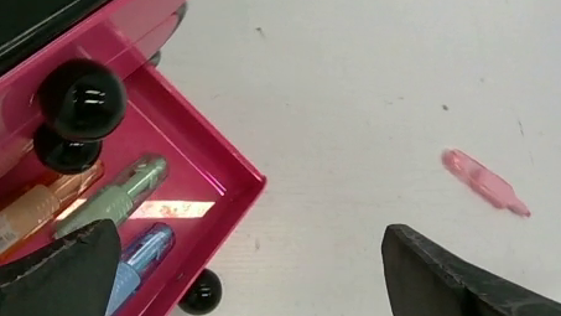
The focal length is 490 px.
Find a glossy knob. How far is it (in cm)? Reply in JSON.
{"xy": [198, 301], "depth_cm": 30.1}
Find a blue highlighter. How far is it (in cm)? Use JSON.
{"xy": [144, 254], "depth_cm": 30.0}
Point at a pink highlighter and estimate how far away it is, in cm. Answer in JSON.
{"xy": [461, 165], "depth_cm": 46.6}
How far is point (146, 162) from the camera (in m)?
0.320
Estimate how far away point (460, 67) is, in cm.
51.0
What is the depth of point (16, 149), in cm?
22.1
